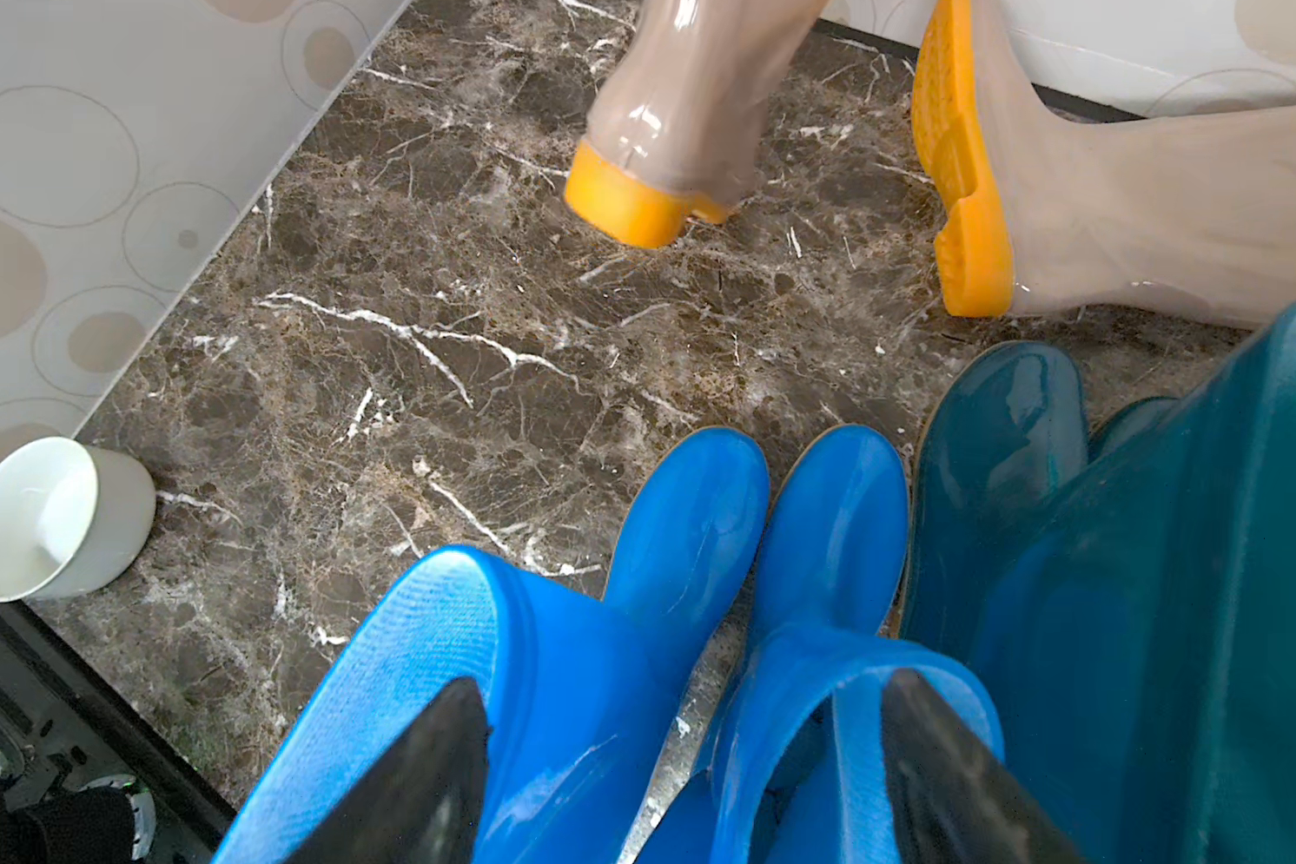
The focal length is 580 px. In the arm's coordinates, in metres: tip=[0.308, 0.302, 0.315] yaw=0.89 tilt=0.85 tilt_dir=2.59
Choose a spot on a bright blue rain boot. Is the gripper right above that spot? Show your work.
Bright blue rain boot: at (577, 667)
Spot straight below the gripper: (748, 645)
Gap right in the picture ≈ -0.043 m
Gap up in the picture ≈ 0.000 m
Picture right, in the arm's axes = (cos(yaw), sin(yaw)) = (cos(0.89), sin(0.89)) = (0.629, 0.777)
Picture up, in the arm's axes = (-sin(yaw), cos(yaw)) = (-0.777, 0.629)
Move = gap right * picture right + gap up * picture up = -0.043 * (0.629, 0.777) + 0.000 * (-0.777, 0.629) = (-0.027, -0.033) m
New position = tip + move = (0.308, 0.302) + (-0.027, -0.033) = (0.281, 0.269) m
Distance to move = sqrt((-0.027)^2 + (-0.033)^2) = 0.043 m
Lined up (within 0.02 m)? 0.043 >= 0.02, so no
